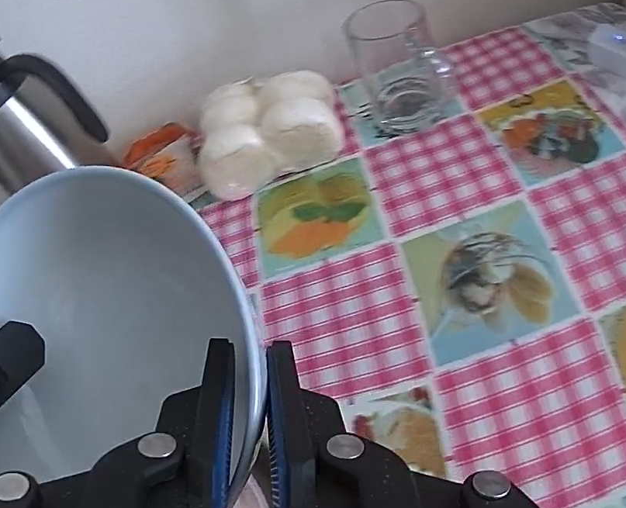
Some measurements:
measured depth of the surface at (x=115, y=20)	48.9 cm
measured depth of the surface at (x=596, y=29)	42.6 cm
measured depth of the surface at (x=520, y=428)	28.0 cm
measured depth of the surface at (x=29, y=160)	43.5 cm
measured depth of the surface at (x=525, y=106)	43.6 cm
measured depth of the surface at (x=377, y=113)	48.3 cm
